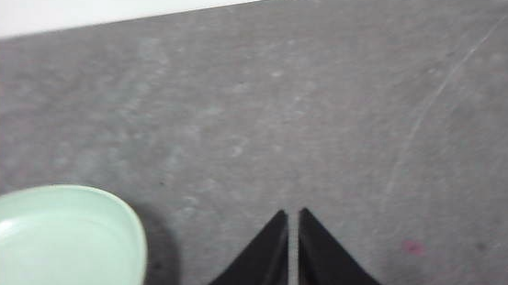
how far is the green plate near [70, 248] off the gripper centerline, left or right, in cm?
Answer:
About 15.3 cm to the left, I think.
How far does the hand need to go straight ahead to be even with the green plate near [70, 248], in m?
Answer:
Roughly 0.132 m ahead of the tips.
